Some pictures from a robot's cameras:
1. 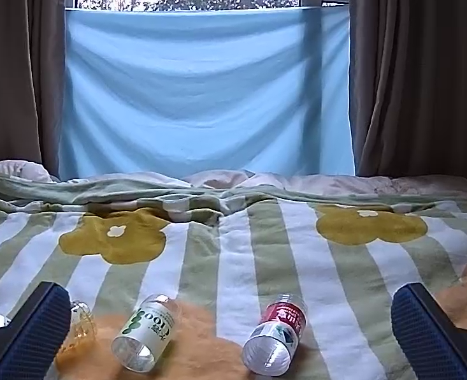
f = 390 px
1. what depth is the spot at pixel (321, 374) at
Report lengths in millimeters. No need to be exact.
The depth is 448 millimeters.
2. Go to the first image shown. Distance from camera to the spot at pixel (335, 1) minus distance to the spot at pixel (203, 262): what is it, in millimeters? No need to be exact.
The spot at pixel (335, 1) is farther by 523 millimeters.
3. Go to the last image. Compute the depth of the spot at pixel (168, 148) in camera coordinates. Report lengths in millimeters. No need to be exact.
It's about 1391 millimeters away.
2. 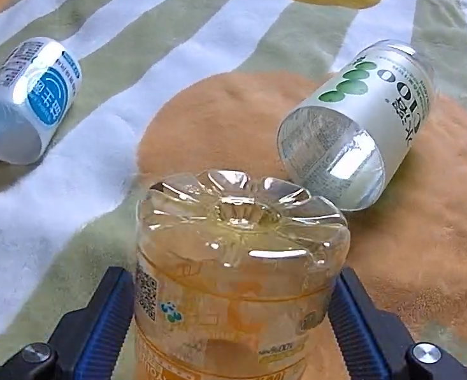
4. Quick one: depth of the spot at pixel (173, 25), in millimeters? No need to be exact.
Depth: 372 millimeters.
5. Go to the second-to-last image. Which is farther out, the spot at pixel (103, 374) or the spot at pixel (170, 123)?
The farther one is the spot at pixel (170, 123).
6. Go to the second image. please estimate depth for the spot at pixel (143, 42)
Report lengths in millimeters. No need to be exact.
349 millimeters or so.
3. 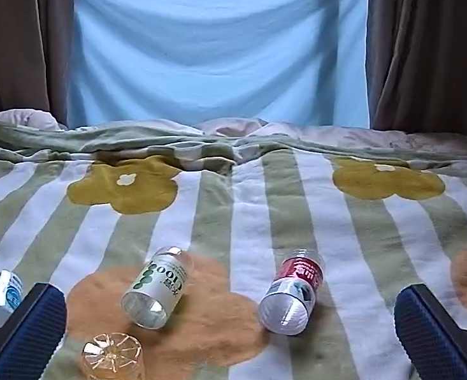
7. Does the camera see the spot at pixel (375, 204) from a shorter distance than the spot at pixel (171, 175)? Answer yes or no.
yes
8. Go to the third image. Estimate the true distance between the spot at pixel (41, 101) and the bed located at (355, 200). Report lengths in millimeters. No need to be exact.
Looks like 1024 millimeters.
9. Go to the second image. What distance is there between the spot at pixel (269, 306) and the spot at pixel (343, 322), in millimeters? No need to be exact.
Somewhere around 28 millimeters.
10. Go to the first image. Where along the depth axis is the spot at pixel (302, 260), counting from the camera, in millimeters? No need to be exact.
It's 705 millimeters away.
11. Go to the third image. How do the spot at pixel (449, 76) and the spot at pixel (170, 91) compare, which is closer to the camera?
The spot at pixel (449, 76), it seems.
